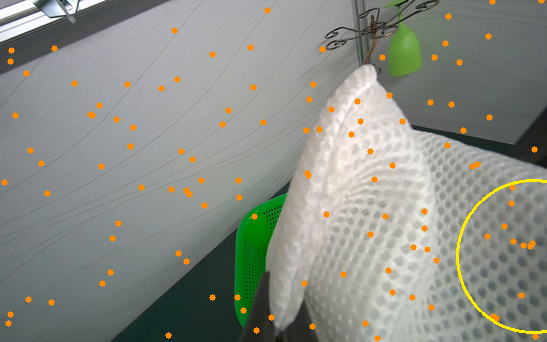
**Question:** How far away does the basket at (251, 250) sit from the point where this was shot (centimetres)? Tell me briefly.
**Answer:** It's about 49.9 centimetres away.

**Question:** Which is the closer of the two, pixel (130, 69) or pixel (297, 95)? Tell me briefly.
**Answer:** Pixel (130, 69), by the look of it.

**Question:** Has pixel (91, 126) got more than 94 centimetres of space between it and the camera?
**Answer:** No

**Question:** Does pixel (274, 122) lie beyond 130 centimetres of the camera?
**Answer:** No

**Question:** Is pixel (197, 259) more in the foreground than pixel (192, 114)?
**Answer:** No

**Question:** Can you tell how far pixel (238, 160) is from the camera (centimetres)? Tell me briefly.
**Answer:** I'd estimate 60.0 centimetres.

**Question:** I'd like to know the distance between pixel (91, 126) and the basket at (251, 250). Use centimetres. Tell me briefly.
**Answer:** approx 38.2 centimetres

